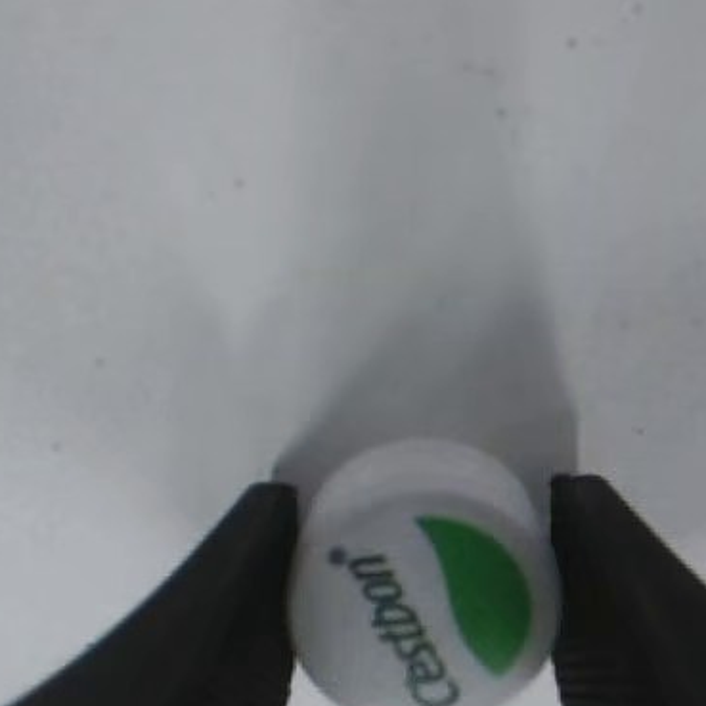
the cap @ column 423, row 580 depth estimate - 10.4cm
